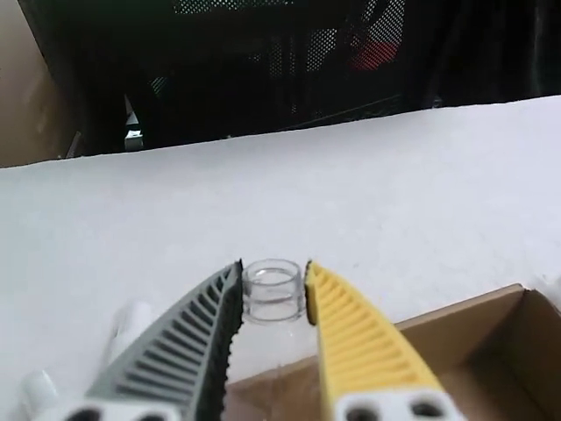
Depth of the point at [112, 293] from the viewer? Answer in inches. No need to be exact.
12 inches
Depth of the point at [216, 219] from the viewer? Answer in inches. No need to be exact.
14 inches
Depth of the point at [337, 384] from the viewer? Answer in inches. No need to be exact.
3 inches
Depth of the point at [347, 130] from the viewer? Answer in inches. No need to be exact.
18 inches
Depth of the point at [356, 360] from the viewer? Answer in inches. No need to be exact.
4 inches
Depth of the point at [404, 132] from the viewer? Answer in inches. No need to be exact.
17 inches
